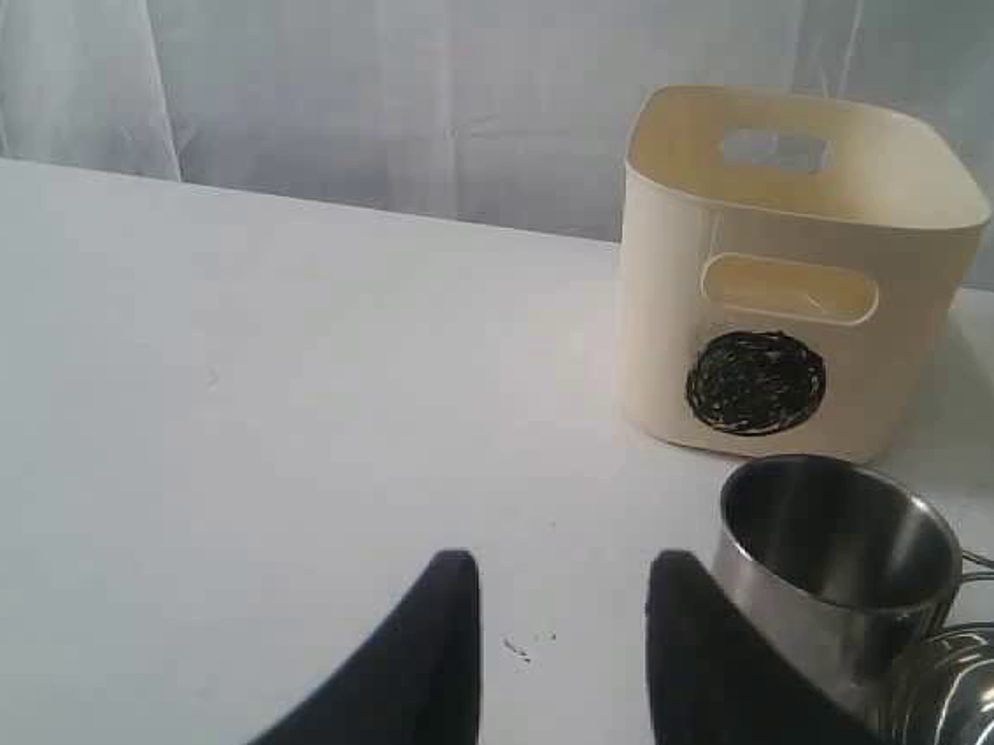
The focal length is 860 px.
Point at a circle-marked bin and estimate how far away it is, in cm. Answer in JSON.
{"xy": [788, 293], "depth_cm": 63.8}
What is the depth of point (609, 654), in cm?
33.5
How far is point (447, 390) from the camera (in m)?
0.499
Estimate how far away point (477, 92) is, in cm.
73.5
